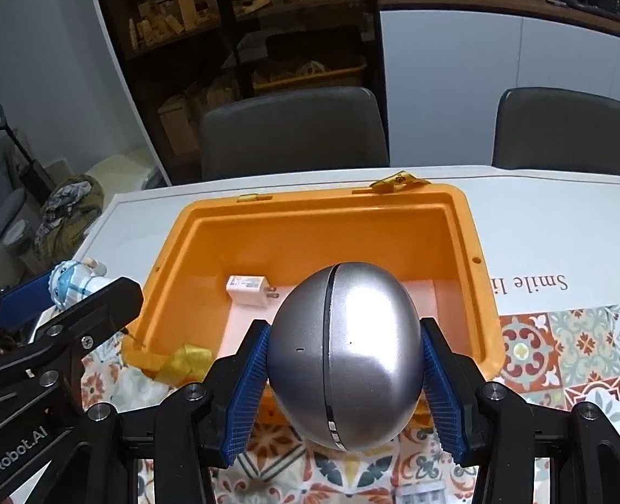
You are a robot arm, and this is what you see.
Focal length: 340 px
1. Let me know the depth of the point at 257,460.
30.0 centimetres
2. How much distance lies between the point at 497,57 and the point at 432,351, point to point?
94.1 centimetres
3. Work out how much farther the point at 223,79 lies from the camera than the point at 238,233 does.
73.8 centimetres
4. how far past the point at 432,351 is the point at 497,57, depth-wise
60.3 centimetres
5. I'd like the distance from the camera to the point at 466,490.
23.5 centimetres
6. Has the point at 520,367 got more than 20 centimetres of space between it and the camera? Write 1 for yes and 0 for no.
1
